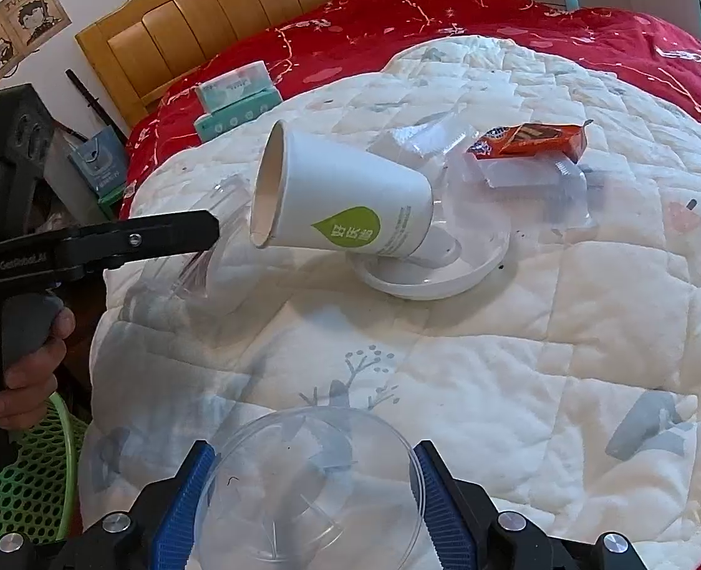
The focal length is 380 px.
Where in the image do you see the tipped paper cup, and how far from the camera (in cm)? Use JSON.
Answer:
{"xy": [349, 207], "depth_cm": 17.0}

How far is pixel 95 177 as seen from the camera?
147.2 centimetres

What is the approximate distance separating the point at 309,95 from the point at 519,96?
32.9 cm

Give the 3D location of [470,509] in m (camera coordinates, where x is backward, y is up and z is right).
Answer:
(-0.076, -0.051, 0.030)

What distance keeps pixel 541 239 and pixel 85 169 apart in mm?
1894

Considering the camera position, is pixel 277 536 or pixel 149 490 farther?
pixel 277 536

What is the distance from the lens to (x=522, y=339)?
0.535ft

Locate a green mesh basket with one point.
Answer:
[31,482]

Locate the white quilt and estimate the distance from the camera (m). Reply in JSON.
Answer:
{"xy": [530, 363], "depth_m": 0.153}

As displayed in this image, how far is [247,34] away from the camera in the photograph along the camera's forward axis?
4.875ft

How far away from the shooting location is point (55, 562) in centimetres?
4.6

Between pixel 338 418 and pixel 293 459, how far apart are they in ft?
0.08

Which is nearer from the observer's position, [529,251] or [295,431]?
[295,431]

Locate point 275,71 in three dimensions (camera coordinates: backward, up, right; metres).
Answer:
(-0.965, 0.621, -0.191)

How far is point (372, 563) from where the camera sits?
0.327ft

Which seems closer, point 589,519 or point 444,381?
point 589,519

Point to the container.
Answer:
[230, 205]

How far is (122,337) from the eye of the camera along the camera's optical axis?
0.24 metres

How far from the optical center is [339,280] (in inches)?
8.55

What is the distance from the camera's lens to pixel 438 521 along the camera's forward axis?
0.275 feet

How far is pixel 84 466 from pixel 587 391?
28.8 centimetres

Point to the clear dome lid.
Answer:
(312, 519)

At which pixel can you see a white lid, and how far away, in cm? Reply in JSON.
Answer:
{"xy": [436, 276], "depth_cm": 20.6}
